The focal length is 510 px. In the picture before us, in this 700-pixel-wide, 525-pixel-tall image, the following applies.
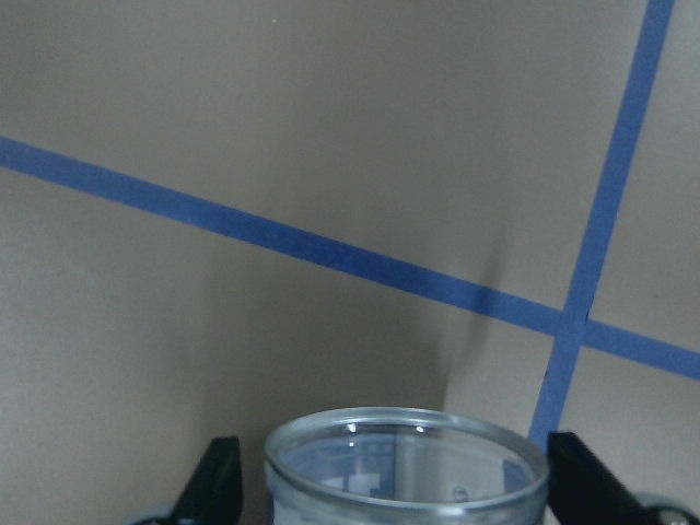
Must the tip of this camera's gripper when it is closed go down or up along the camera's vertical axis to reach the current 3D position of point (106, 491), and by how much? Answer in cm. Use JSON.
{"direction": "down", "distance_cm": 1.9}

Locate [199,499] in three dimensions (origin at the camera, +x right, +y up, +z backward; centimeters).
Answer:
(-3.4, -5.2, -11.3)

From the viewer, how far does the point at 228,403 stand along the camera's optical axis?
0.575 ft

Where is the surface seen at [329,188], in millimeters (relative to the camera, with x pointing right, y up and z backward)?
(-8, 27, -180)

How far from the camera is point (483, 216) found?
0.602 ft

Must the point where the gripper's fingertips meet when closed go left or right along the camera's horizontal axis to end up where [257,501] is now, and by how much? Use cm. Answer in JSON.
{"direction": "left", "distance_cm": 4.5}

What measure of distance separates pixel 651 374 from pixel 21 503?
225 millimetres

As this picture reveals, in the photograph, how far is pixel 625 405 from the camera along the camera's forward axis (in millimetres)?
185

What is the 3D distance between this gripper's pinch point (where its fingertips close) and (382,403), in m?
0.02

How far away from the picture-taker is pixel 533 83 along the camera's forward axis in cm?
18.6

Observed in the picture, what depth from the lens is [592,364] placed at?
18.4 centimetres

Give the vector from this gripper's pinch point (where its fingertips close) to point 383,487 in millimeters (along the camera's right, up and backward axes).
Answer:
(-2, -13, -2)

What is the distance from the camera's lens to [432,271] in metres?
0.18

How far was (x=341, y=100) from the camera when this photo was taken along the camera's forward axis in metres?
0.18

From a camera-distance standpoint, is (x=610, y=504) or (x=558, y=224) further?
(x=558, y=224)

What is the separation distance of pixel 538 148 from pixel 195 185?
12.4cm

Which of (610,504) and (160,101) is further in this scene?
(160,101)

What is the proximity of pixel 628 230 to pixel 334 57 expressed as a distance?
12.5 centimetres

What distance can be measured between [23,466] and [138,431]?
4.0 cm

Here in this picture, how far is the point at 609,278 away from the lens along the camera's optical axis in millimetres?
186

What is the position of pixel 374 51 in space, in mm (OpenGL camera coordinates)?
(8, 77, -183)

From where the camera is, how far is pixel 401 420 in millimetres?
172

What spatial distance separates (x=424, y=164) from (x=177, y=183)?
0.287 ft

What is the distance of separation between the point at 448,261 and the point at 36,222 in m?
0.14
